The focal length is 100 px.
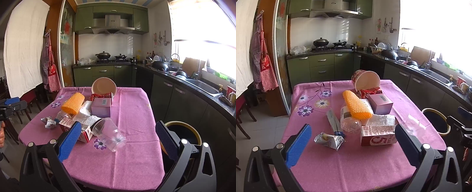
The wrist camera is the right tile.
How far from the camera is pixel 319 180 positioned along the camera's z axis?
0.160 m

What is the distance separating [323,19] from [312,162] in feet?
7.694

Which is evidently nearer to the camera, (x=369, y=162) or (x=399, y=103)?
(x=369, y=162)

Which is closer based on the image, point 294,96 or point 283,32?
point 294,96

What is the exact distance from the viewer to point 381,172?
0.623 feet

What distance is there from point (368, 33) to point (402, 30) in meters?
0.830

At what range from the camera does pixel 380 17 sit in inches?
61.23

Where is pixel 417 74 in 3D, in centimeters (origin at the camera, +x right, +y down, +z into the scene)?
(59.1, -19.8, 78.4)

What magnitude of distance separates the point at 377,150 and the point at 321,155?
155 millimetres

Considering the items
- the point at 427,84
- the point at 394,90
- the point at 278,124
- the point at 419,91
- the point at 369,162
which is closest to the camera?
the point at 369,162

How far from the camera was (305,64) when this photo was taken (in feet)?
4.974

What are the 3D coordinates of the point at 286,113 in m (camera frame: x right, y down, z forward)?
(-0.976, 0.243, 1.199)

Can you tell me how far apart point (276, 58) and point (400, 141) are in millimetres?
1290

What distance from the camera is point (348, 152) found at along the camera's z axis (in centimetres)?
24.1

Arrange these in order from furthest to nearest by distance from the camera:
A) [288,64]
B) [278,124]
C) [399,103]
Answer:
[288,64], [278,124], [399,103]

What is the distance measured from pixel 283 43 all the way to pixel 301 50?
44.1 centimetres

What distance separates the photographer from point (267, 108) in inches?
50.45

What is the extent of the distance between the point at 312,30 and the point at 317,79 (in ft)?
3.593

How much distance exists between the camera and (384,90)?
0.564 m

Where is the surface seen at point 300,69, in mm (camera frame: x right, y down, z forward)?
(-922, -454, 1510)

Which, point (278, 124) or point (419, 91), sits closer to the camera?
point (419, 91)

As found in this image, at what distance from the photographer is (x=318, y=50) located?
1.679 meters

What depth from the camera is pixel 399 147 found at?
25.3cm
